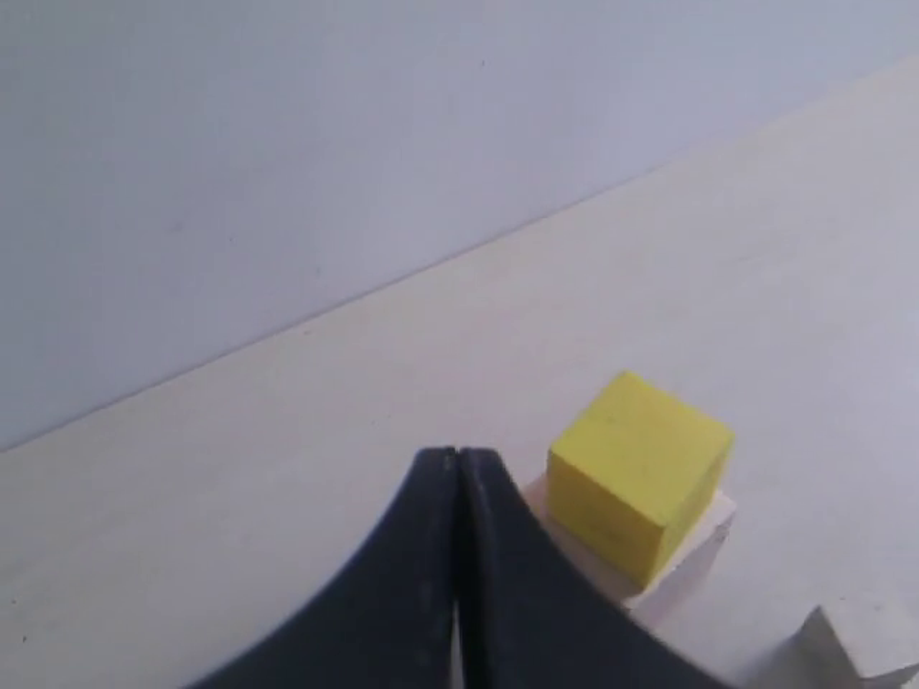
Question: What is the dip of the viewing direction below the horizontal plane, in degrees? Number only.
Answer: 49

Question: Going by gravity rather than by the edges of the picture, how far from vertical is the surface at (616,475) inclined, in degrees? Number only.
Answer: 83

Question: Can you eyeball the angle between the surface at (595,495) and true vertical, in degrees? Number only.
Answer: 1

